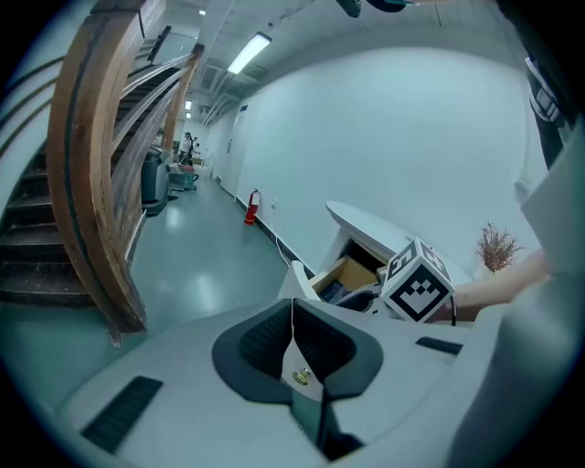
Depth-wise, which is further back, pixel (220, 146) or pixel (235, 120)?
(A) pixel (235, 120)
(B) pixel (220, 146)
B
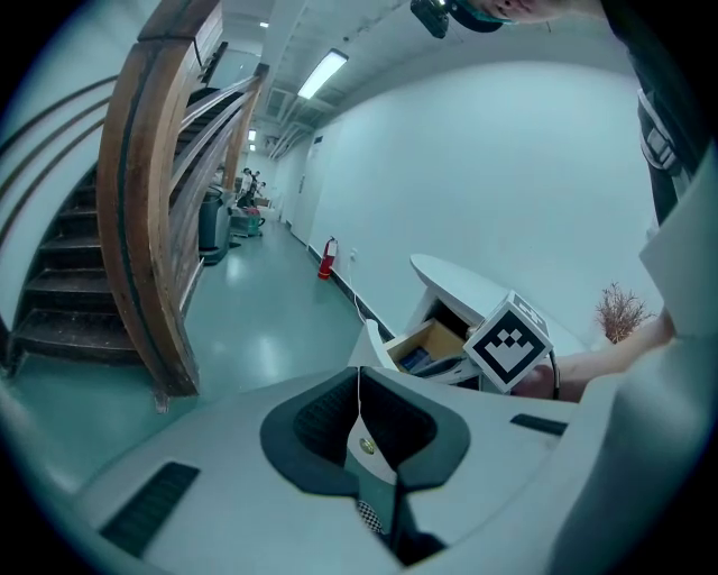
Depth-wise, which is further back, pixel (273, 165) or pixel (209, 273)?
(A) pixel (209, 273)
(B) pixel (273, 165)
B
